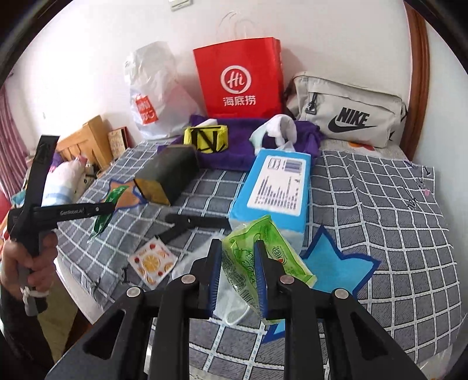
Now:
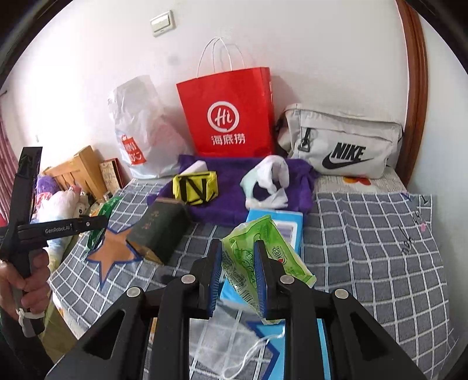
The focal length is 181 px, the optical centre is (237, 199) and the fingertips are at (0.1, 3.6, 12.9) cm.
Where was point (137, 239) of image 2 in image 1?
[144, 177]
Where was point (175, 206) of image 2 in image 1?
[185, 150]
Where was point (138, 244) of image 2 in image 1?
[145, 180]
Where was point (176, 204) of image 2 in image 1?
[187, 148]
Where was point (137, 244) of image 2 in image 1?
[144, 180]
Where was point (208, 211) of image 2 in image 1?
[218, 157]
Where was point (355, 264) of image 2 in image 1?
[363, 207]
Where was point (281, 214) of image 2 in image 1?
[290, 153]
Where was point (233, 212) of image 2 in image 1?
[242, 155]
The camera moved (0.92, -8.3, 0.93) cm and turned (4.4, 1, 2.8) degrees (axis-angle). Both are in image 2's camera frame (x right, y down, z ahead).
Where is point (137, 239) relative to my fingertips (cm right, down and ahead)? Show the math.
Match in image 1: (144, 177)
Lens distortion: too large to triangulate
Estimated depth ≈ 28.2 cm
Right of the camera ≈ -18.0 cm
Down from the camera ≈ 7.3 cm
Offset = (right, down, depth) − fingertips = (-18.0, 7.3, 28.2) − (0.1, 3.6, 12.9) = (-18.1, 3.7, 15.3) cm
Between the fingers? no
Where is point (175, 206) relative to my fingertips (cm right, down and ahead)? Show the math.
Match in image 1: (185, 150)
Lens distortion: too large to triangulate
Estimated depth ≈ 33.8 cm
Right of the camera ≈ -12.2 cm
Down from the camera ≈ 1.5 cm
Offset = (right, down, depth) − fingertips = (-12.2, 1.5, 33.8) − (0.1, 3.6, 12.9) = (-12.3, -2.1, 20.9) cm
Between the fingers? no
